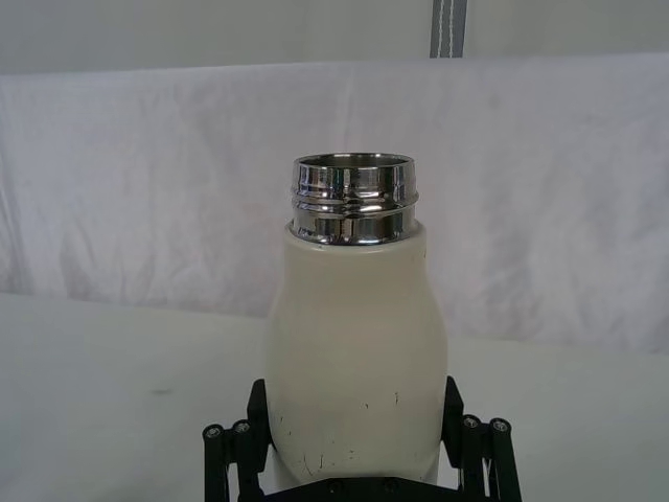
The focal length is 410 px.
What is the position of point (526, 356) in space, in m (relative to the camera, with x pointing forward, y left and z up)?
(0.434, -0.199, -0.104)

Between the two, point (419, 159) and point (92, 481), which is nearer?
point (92, 481)

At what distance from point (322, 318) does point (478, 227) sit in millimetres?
411

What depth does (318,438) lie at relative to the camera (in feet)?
0.456

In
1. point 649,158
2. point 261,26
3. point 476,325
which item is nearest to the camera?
point 649,158

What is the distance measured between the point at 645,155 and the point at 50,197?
0.791 metres

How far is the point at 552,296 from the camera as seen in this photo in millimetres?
505

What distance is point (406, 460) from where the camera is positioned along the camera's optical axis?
143 millimetres

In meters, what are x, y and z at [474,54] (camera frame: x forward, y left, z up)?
(0.655, -0.217, 0.325)

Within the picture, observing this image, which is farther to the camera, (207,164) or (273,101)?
(207,164)

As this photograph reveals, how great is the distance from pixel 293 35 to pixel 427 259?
48.2 cm

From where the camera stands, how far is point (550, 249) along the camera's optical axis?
49.0cm

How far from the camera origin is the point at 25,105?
58.2 cm

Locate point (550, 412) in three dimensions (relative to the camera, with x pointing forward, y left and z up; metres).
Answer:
(0.349, -0.181, -0.132)

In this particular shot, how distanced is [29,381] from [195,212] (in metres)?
0.274

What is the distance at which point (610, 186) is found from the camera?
45.8cm

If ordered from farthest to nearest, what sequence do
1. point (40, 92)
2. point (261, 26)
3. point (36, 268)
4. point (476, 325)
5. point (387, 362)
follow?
point (261, 26)
point (36, 268)
point (40, 92)
point (476, 325)
point (387, 362)

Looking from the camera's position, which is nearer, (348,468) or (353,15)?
(348,468)

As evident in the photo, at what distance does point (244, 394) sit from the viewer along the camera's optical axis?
37.9 centimetres

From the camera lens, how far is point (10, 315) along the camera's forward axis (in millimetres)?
541

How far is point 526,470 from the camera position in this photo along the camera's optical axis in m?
0.291

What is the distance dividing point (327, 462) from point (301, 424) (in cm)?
1.6

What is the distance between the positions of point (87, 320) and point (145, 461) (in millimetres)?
290
